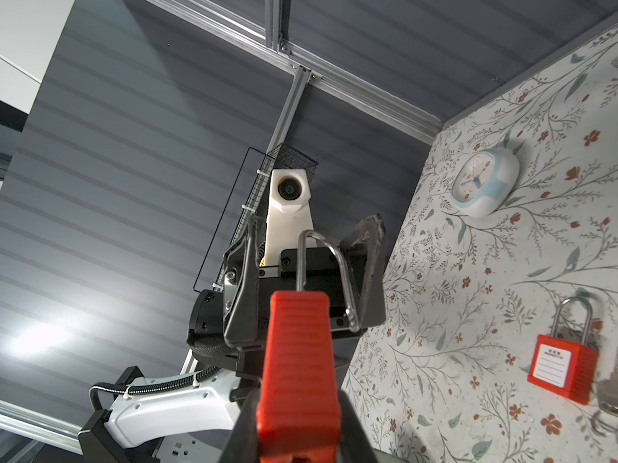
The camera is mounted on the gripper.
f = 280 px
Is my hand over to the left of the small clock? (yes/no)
yes
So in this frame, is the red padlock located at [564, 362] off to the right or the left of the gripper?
right
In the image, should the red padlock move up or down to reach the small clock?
up
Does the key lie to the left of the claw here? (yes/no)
no
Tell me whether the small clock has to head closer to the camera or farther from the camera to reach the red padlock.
closer
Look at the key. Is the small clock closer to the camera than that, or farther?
farther
